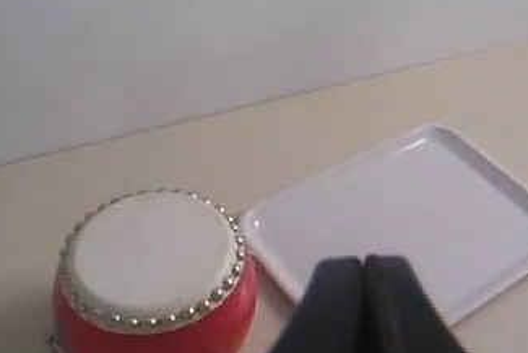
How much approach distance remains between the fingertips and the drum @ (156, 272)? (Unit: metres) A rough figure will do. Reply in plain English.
The remaining forward travel before the fingers are even with the drum @ (156, 272) is 0.35m.

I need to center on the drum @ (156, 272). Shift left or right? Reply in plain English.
Relative to the end effector, the drum @ (156, 272) falls on the left.

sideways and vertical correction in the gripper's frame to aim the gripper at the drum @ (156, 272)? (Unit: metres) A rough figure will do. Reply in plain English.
The in-plane displacement from the gripper axis to the drum @ (156, 272) amounts to 0.13m left and 0.22m down.

